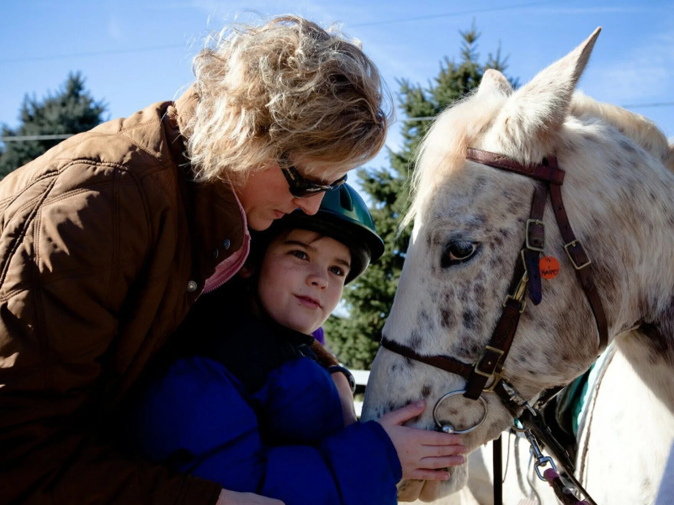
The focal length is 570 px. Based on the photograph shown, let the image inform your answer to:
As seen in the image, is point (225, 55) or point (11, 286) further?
point (225, 55)

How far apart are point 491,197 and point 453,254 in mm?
225

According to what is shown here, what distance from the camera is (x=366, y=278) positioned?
31.6 feet

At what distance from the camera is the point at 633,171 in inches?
75.1

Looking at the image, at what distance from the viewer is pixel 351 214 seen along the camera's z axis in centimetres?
239

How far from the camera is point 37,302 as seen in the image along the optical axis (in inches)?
49.6

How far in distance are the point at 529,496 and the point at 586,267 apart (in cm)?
180

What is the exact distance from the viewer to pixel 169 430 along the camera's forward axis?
63.0 inches

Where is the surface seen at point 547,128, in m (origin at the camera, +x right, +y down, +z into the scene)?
(0.70, -0.41, 1.88)

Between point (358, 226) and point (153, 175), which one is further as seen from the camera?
point (358, 226)

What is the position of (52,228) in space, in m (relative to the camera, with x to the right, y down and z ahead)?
(-0.65, -0.06, 1.30)

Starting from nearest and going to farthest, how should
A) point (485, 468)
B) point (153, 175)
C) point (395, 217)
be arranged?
1. point (153, 175)
2. point (485, 468)
3. point (395, 217)

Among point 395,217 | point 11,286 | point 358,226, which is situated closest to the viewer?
point 11,286

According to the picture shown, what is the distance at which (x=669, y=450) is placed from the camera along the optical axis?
2.00 m

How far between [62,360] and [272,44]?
40.9 inches

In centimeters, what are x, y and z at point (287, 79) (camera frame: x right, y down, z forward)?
(-14, -50, 163)

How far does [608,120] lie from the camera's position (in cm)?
210

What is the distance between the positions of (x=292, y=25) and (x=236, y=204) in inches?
23.5

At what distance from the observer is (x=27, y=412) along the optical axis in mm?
1258

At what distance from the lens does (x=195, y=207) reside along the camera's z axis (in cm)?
166

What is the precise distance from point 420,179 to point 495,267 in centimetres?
46

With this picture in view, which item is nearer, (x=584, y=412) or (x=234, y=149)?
(x=234, y=149)

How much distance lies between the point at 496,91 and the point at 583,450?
1.57 meters
